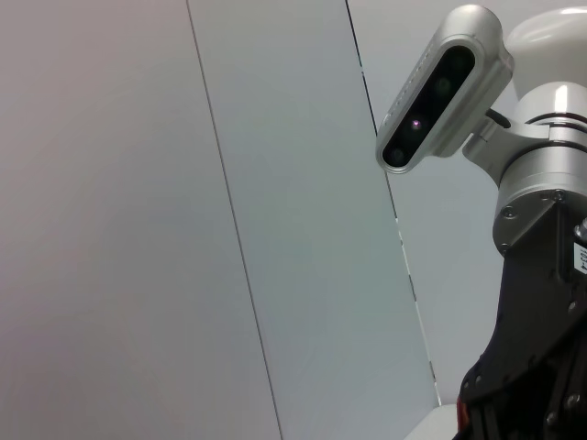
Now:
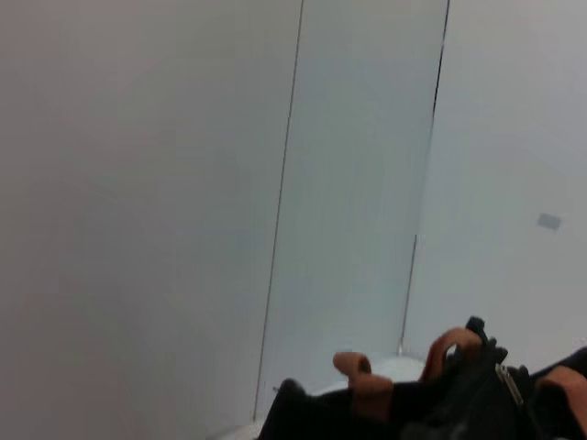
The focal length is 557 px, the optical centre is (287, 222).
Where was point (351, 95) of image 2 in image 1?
[292, 160]
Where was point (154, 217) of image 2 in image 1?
[123, 355]
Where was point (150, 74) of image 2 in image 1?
[74, 215]
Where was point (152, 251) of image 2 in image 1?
[132, 390]
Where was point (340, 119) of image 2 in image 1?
[289, 186]
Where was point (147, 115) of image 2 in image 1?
[82, 256]
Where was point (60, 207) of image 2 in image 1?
[16, 383]
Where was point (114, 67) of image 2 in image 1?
[32, 222]
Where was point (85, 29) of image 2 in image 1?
out of view
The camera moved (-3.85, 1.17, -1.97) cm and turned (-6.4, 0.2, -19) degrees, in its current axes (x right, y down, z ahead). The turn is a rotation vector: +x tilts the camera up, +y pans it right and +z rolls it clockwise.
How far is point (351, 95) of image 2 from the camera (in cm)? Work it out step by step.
Same point in image 1: (292, 160)
Lens distortion: small
Corrected for the turn = (292, 160) rotated by (6.4, -0.2, 19) degrees = (321, 102)
Disparity in x = 321 − 351 = -30 px
Pixels from centre = 321 − 287 = 34 px
Depth = (focal length × move right − pixels from centre × move ahead) ÷ disparity = (557 × (-3.85) − 34 × (-1.97)) ÷ (-30) = (-2144.45 − (-66.98)) ÷ (-30) = -2077.47 ÷ (-30) = 69.2 cm
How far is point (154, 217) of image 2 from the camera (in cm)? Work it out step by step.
Same point in image 1: (123, 355)
Lens distortion: small
Corrected for the turn = (123, 355) rotated by (6.4, -0.2, 19) degrees = (100, 232)
Disparity in x = 100 − 154 = -54 px
Pixels from centre = 100 − 287 = -187 px
Depth = (focal length × move right − pixels from centre × move ahead) ÷ disparity = (557 × (-3.85) − (-187) × (-1.97)) ÷ (-54) = (-2144.45 − 368.39) ÷ (-54) = -2512.84 ÷ (-54) = 46.5 cm
